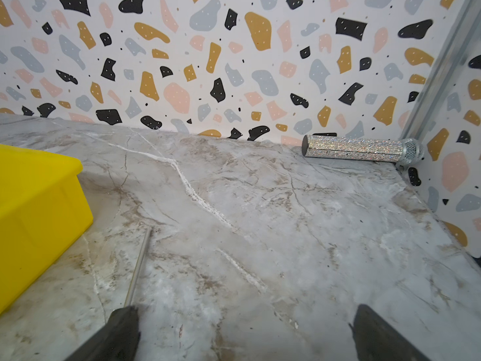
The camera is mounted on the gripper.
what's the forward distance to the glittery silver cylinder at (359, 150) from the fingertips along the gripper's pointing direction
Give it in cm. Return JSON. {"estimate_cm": 33.1}
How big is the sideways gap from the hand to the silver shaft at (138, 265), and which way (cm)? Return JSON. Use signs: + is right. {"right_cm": -10.6}
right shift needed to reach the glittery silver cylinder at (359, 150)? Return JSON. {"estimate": true}
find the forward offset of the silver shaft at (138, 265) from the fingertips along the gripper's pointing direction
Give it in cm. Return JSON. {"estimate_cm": 10.3}
